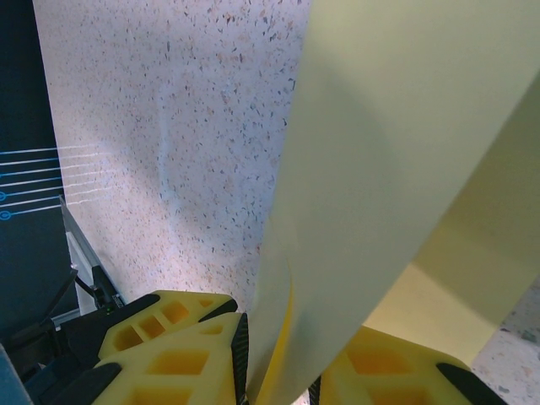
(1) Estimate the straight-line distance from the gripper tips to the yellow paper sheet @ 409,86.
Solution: 8 centimetres in a straight line.
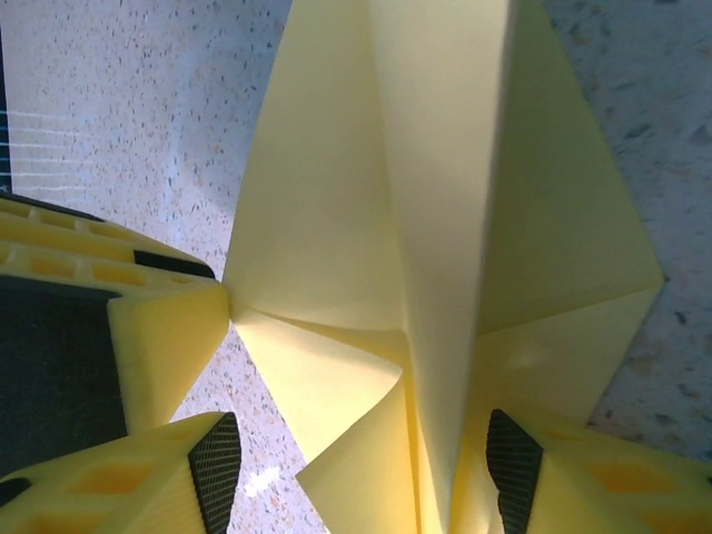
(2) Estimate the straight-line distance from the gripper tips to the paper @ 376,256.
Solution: 5 centimetres in a straight line.
